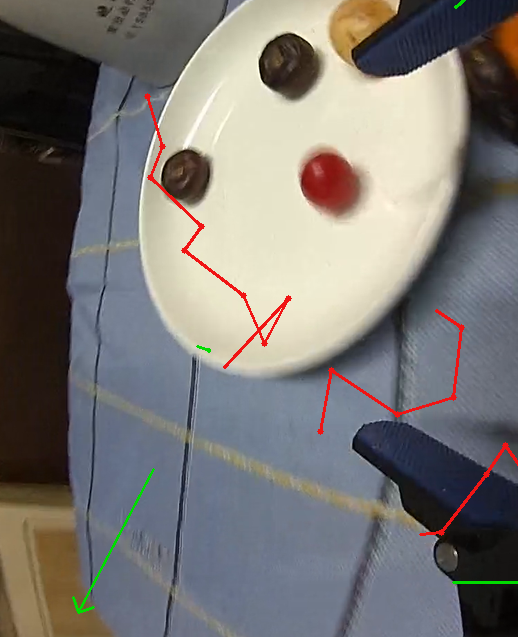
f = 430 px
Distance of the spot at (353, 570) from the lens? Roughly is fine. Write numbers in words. Twenty-one centimetres
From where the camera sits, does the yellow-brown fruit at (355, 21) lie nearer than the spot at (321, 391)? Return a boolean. True
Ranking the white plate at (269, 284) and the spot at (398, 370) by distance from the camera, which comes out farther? The white plate at (269, 284)
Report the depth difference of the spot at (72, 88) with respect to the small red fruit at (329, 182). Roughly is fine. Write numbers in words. Seventy-six centimetres
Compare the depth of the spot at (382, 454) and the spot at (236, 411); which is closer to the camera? The spot at (382, 454)
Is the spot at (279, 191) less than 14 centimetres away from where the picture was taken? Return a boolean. False
